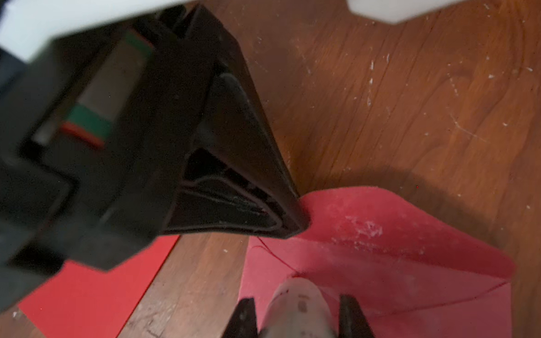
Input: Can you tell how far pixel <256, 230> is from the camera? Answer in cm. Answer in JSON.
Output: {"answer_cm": 12.9}
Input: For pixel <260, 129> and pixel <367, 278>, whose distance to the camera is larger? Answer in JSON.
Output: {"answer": "pixel <367, 278>"}
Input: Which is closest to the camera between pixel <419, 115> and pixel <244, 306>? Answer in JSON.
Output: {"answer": "pixel <244, 306>"}
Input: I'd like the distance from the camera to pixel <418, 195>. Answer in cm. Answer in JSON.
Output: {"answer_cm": 13.2}
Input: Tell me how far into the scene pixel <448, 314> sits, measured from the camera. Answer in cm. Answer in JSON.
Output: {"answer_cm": 12.1}
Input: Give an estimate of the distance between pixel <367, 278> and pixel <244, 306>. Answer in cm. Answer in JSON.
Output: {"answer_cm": 6.9}
